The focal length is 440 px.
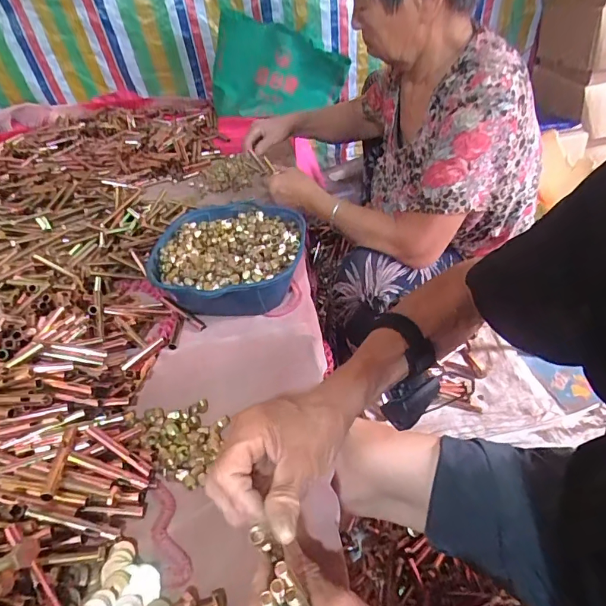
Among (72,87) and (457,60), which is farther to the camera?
(72,87)

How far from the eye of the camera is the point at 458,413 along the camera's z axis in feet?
3.316

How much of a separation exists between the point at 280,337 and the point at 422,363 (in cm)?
23.5

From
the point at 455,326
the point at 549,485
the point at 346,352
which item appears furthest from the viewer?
the point at 346,352

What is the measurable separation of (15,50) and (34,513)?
1271mm

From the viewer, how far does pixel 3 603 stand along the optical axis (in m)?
0.331

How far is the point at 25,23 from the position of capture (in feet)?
3.675

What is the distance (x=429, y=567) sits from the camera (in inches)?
25.32

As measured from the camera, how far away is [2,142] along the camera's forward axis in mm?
1147

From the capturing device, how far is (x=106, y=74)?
127.0cm

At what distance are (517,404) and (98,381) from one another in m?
0.891

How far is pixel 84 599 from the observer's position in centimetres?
37.1

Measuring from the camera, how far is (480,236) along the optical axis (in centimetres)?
82.8

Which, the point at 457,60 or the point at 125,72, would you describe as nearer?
the point at 457,60

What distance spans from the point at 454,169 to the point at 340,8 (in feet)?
2.746

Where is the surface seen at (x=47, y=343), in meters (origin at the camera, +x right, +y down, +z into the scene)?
(-0.308, 0.049, 0.532)

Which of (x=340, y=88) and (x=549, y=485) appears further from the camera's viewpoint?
(x=340, y=88)

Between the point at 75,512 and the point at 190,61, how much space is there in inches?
48.50

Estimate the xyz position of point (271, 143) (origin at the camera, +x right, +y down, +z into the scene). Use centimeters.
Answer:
(-6.9, -35.1, 97.2)

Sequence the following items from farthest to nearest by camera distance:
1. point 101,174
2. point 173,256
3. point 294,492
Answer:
point 101,174
point 173,256
point 294,492

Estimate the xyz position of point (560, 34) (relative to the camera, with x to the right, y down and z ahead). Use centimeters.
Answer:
(69.9, -72.8, 119.7)

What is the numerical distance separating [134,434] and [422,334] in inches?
12.70

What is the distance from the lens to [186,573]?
0.383 m
